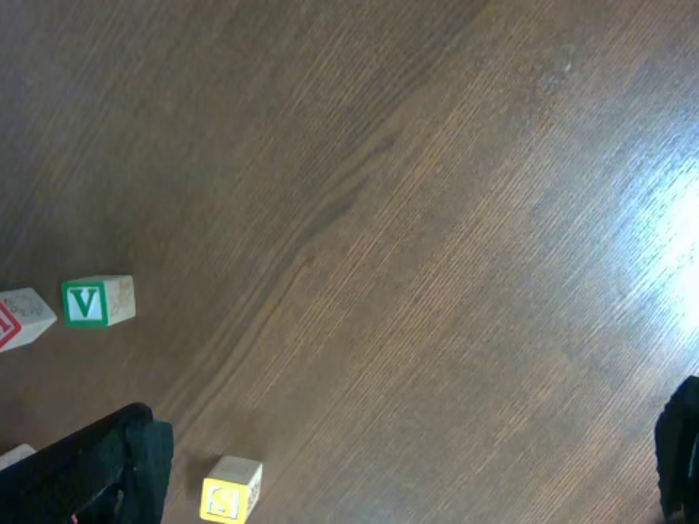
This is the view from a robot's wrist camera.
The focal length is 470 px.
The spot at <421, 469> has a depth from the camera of 328 mm.
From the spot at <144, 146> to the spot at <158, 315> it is 118 mm.
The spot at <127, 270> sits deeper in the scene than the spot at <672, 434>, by 265 mm.
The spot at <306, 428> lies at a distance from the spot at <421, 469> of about 86 mm.
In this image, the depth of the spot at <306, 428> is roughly 338 mm.
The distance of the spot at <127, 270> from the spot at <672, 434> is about 342 mm.
